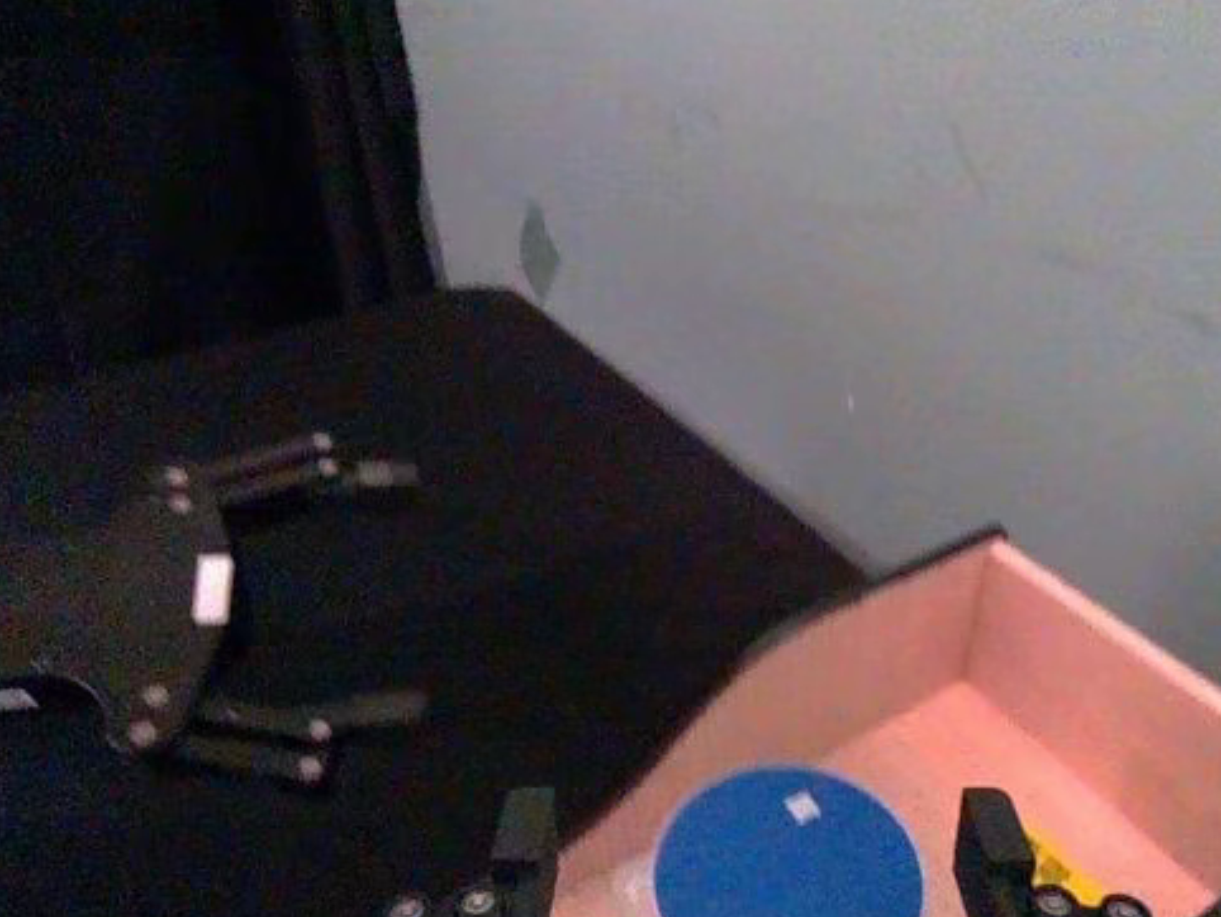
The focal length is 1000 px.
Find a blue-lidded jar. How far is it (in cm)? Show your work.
Location: (791, 887)
Edges: (654, 884), (923, 884)
Span in the image = 923 - 654 = 269 px
True span ~ 5.2 cm
Depth = focal length * true span / span in the image = 1000 * 5.2 / 269 = 19.3 cm
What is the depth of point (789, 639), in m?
0.252
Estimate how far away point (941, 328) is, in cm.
40.0
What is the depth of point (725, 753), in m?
0.261
